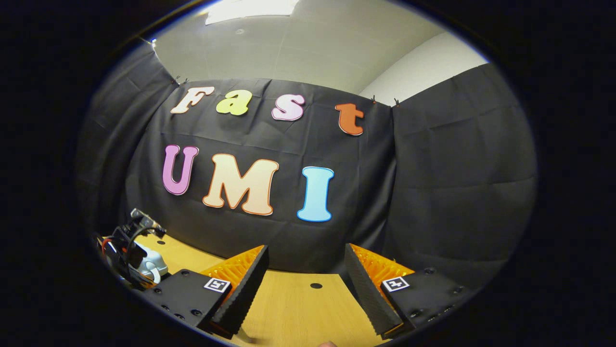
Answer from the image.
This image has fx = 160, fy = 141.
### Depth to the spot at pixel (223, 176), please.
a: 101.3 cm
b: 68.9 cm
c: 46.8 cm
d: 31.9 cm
b

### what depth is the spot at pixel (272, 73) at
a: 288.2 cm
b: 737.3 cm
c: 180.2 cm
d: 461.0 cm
c

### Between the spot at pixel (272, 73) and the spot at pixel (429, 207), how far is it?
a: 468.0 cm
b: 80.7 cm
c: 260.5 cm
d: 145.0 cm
c

